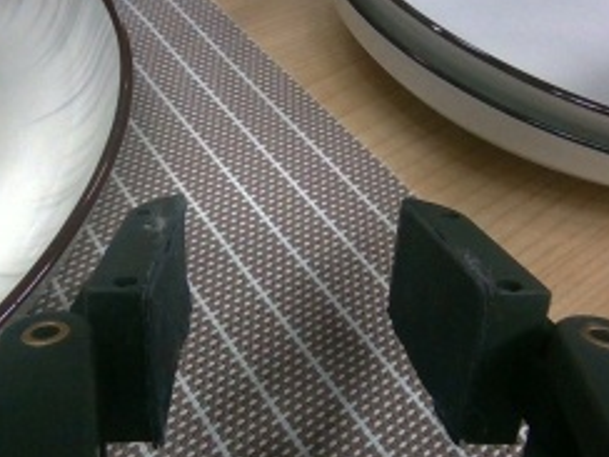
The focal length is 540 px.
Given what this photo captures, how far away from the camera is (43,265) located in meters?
0.08

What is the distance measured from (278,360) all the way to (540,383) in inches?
2.16

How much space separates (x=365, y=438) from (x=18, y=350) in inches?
2.80

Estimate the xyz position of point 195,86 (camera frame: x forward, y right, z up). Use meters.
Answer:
(0.160, -0.033, 0.043)

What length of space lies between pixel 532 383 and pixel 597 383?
14 millimetres

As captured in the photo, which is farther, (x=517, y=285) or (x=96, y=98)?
(x=96, y=98)

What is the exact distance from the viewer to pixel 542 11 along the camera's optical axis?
0.19 meters

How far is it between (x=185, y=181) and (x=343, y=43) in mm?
78

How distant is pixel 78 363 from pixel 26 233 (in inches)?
2.59

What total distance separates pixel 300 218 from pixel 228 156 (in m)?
0.03

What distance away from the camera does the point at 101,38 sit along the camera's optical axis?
126 millimetres

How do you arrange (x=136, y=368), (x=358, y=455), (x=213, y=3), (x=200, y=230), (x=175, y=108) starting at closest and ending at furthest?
1. (x=136, y=368)
2. (x=358, y=455)
3. (x=200, y=230)
4. (x=175, y=108)
5. (x=213, y=3)

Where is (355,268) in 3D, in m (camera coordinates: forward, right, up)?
(0.131, 0.012, -0.009)

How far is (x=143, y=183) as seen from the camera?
136 millimetres

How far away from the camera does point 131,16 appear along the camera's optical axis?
176 millimetres

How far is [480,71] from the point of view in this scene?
119 mm

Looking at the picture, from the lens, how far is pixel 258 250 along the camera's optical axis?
12.9 cm

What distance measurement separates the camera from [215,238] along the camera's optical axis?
130mm

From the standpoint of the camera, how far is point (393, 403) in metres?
0.11

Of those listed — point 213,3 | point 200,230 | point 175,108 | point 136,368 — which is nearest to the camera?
point 136,368

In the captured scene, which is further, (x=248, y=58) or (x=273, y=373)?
(x=248, y=58)

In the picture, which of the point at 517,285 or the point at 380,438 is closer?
the point at 517,285

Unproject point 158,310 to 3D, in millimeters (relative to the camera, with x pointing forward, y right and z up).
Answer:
(75, -21, -12)
